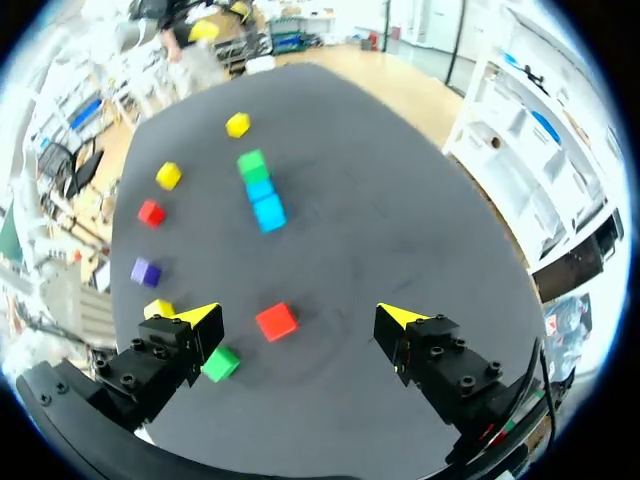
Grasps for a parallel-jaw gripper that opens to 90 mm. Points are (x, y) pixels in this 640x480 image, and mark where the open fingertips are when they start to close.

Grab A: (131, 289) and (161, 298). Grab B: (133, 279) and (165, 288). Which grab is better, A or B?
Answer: B

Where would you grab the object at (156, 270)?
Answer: [[140, 297], [154, 251]]

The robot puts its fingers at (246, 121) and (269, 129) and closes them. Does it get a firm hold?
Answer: No

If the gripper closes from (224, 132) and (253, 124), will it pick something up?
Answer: Yes

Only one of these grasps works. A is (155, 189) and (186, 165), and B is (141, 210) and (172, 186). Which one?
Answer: A

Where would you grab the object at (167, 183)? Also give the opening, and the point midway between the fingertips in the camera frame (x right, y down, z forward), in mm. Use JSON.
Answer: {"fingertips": [[159, 189], [183, 167]], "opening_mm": 62, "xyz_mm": [-250, -102, 326]}

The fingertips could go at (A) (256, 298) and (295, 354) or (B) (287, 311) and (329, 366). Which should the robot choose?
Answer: A

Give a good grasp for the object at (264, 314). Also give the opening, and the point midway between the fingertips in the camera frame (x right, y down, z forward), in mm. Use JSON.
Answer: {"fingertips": [[259, 334], [301, 311]], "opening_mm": 54, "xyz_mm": [-28, 98, 215]}

